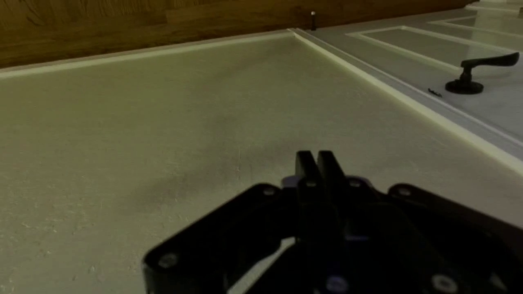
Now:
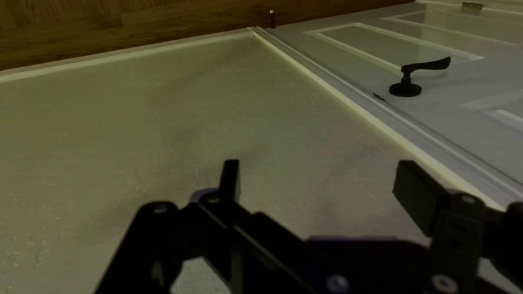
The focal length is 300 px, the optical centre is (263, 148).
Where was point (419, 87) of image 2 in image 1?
[480, 85]
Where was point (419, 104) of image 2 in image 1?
[480, 101]
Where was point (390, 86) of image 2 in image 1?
[447, 83]
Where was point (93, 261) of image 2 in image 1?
[131, 233]
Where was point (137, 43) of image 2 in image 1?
[179, 41]
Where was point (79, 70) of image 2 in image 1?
[123, 63]
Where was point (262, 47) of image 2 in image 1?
[302, 47]
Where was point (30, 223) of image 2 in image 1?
[71, 193]
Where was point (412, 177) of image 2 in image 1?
on the gripper
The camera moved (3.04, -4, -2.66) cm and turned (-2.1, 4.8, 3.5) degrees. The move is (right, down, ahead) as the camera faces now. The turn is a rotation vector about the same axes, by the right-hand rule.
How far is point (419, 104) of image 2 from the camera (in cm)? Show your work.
In image 1: (480, 101)
Lens distortion: small
Corrected for the turn = (480, 101) rotated by (2.1, -4.8, -3.5) degrees = (442, 81)
Disparity in x = 442 - 419 = 23 px
Pixels from centre = 442 - 263 = 179 px
Depth = (focal length * move right - pixels from centre * move ahead) / disparity = (300 * 3.04 - 179 * (-2.66)) / 23 = (912 - (-476.14)) / 23 = 1388.14 / 23 = 60.4 cm
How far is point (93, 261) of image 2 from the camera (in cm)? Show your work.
In image 1: (131, 233)
Lens distortion: small
Corrected for the turn = (131, 233) rotated by (2.1, -4.8, -3.5) degrees = (107, 233)
Disparity in y = 233 - 261 = -28 px
Pixels from centre = 233 - 148 = 85 px
Depth = (focal length * move down - pixels from centre * move ahead) / disparity = (300 * (-4) - 85 * (-2.66)) / (-28) = (-1200 - (-226.1)) / (-28) = -973.9 / (-28) = 34.8 cm
